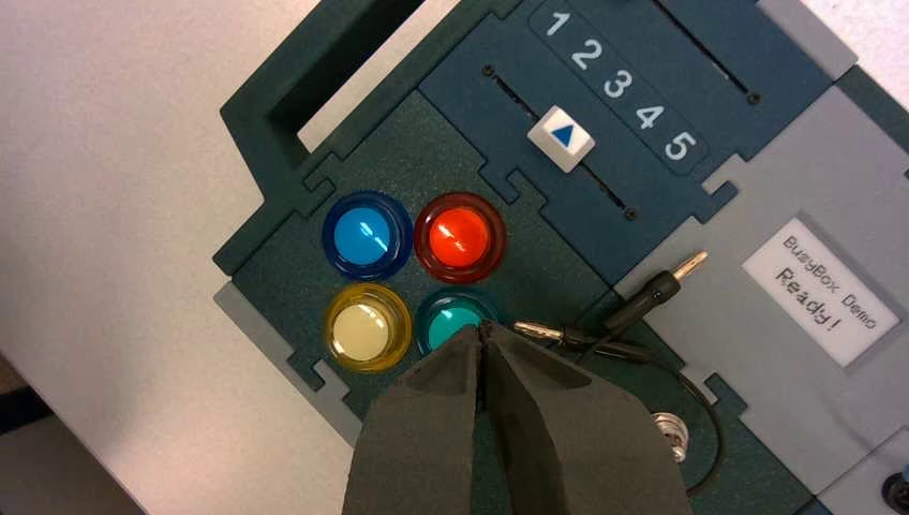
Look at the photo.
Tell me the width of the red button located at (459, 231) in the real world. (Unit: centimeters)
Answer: Around 2.1 centimeters across.
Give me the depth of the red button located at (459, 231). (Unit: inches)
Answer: Approximately 6.1 inches.
